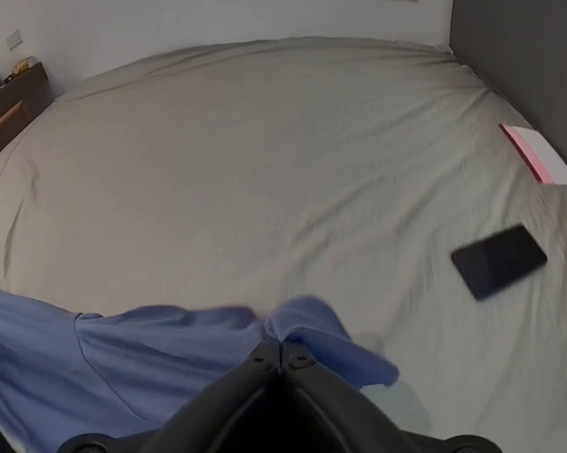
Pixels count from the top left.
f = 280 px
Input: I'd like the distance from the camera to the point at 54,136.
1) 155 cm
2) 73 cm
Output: 2
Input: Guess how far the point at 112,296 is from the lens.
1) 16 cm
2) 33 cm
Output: 2
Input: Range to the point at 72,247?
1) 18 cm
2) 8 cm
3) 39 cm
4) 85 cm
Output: 3
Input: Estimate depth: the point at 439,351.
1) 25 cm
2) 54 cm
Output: 1
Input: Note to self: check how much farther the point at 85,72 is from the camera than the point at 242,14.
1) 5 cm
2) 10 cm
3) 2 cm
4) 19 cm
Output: 4
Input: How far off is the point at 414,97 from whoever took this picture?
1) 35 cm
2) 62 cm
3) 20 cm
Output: 2
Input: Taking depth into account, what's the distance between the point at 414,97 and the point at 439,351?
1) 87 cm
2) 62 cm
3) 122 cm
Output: 2
